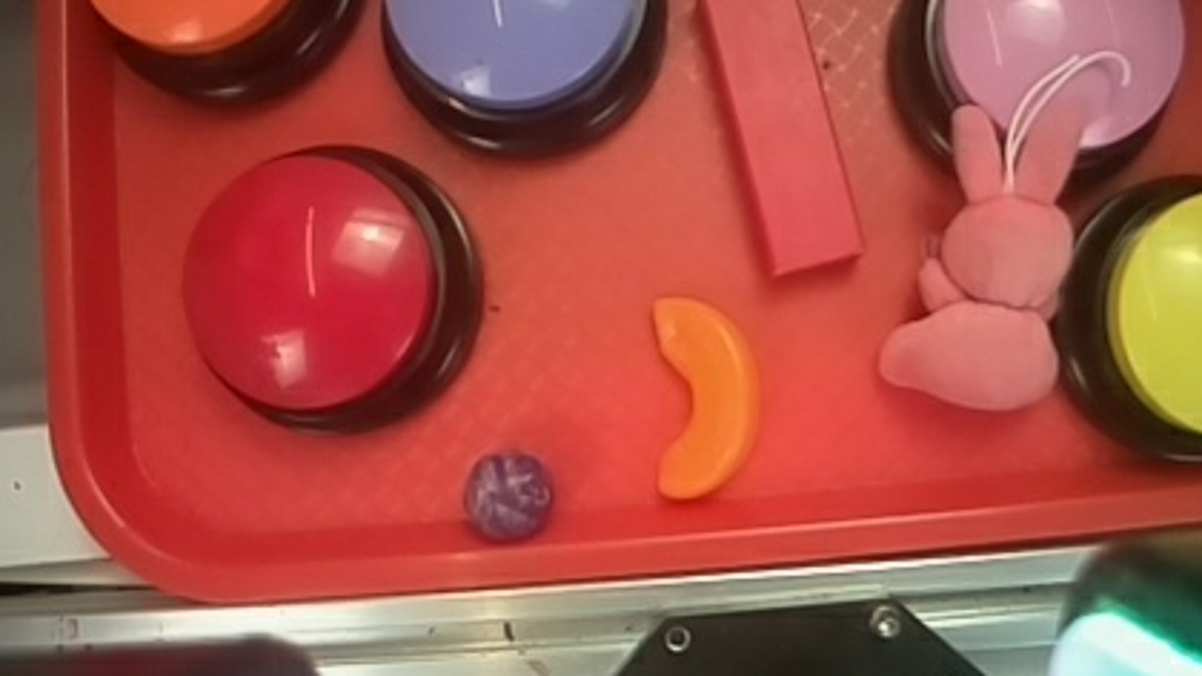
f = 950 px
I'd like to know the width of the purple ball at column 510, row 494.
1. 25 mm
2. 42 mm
1.

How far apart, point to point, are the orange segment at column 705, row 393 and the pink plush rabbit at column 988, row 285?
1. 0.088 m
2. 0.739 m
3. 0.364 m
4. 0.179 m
1.

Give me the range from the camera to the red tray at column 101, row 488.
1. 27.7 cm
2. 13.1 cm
1.

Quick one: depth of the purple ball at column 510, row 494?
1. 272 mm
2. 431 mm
1.

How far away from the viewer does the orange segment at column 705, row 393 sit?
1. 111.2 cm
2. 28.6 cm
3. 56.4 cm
2.

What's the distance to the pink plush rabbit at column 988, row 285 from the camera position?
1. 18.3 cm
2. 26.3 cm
2.

